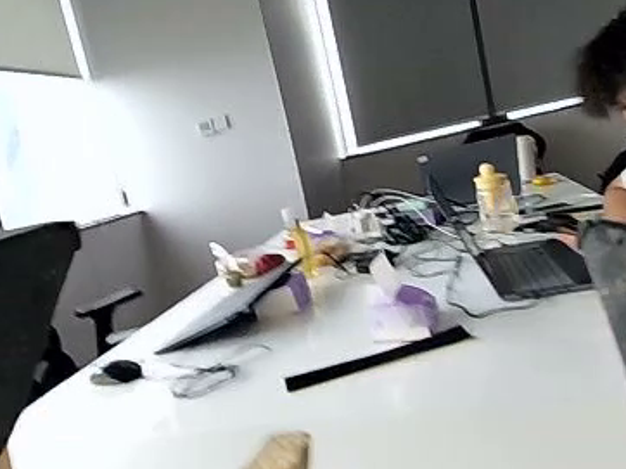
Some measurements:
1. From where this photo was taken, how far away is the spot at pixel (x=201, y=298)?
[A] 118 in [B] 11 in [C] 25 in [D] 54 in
[D]
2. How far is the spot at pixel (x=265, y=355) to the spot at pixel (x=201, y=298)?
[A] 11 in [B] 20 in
[B]
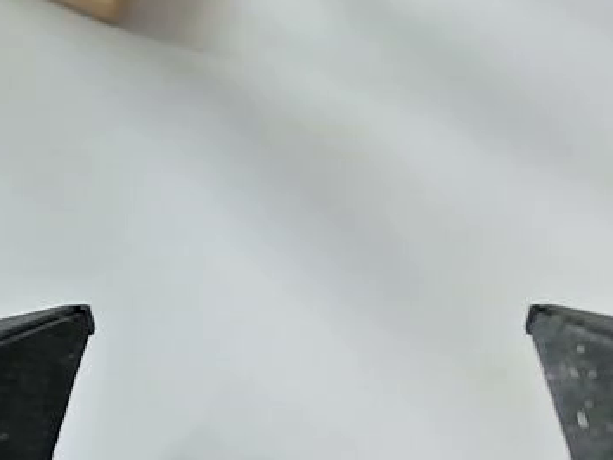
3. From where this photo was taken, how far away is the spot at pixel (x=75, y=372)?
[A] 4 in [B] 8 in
[A]
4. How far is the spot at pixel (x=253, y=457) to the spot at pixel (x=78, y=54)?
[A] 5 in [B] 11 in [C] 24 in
[A]
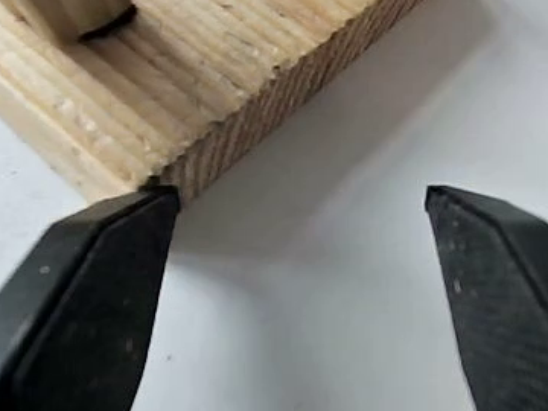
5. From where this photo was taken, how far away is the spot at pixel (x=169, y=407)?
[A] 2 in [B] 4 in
[B]
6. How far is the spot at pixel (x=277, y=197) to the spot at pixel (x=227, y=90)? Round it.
1 in
